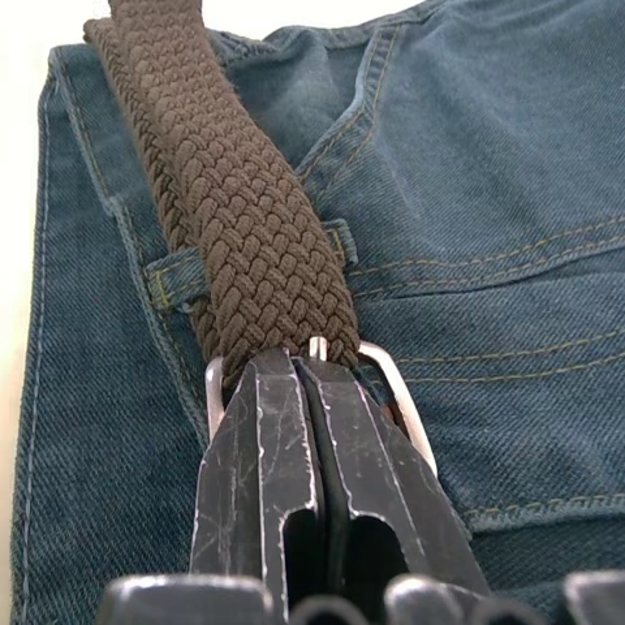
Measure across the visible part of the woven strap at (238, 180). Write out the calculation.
True size ≈ 3.5 cm
Edges: (159, 210), (285, 163)
Size in pixels = √((285 - 159)² + (210 - 163)²) = 134 px
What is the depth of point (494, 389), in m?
0.112
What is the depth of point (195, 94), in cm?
14.3
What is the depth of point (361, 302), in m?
0.126
